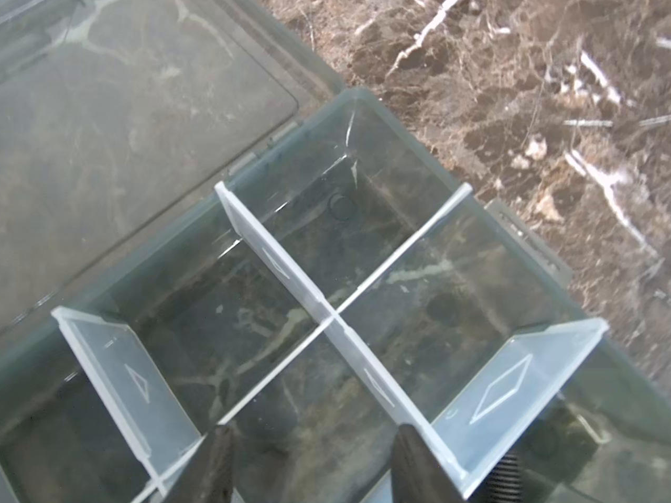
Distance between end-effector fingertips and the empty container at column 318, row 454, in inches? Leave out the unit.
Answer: 3
